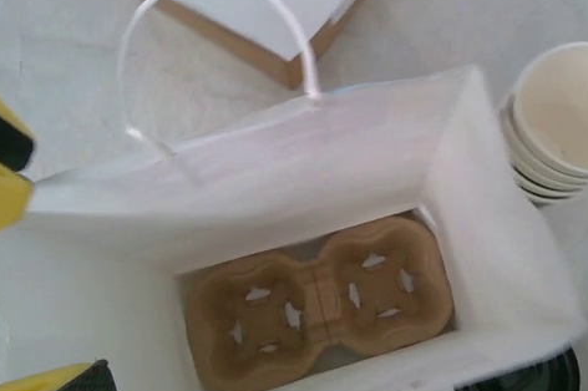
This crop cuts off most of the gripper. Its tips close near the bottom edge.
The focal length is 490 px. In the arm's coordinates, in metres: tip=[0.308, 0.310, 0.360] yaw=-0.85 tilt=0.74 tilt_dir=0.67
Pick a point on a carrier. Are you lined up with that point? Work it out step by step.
Carrier: at (318, 305)
Spot straight below the gripper: (338, 352)
Offset right in the image ≈ -0.017 m
Offset up in the image ≈ 0.037 m
Image right, in the arm's axes = (cos(yaw), sin(yaw)) = (cos(-0.85), sin(-0.85)) = (0.660, -0.751)
Image up, in the arm's axes = (-sin(yaw), cos(yaw)) = (0.751, 0.660)
Move = offset right × image right + offset up × image up = -0.017 × (0.660, -0.751) + 0.037 × (0.751, 0.660) = (0.017, 0.037) m
New position = tip + move = (0.308, 0.310) + (0.017, 0.037) = (0.325, 0.347) m
Length of the move = √(0.017² + 0.037²) = 0.041 m
Lined up (within 0.02 m)? 0.041 ≥ 0.02, so no
